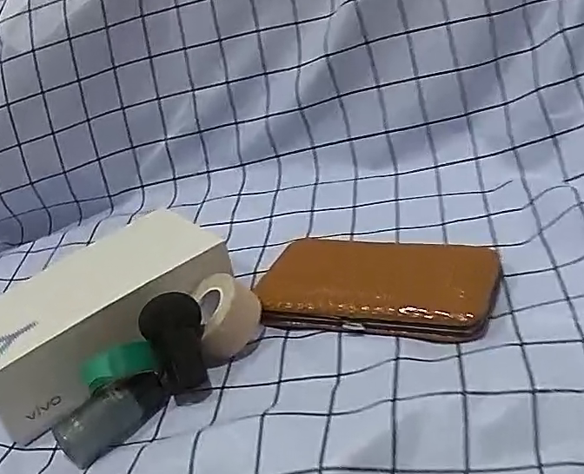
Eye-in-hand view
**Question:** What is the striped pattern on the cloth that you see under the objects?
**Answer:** The cloth isn't striped; it has a grid pattern of dark lines on a pale background.

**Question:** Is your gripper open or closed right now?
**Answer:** I can't tell, because no gripper fingers are clearly visible in this view.

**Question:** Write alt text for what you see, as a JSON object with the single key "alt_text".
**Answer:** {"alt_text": "A white box, a roll of tape, a few small items and a shiny brown case on a pale checked cloth."}

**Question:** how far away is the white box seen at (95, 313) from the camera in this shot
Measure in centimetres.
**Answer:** Approximately 37.9 cm.

